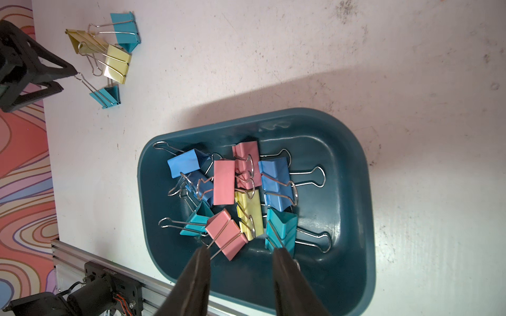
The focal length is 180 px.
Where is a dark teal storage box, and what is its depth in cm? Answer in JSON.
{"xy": [334, 208], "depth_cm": 18.8}
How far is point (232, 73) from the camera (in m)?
0.232
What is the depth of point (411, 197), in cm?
16.3
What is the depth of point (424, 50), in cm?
15.3
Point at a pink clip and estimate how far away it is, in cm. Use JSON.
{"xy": [245, 149], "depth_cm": 20.8}
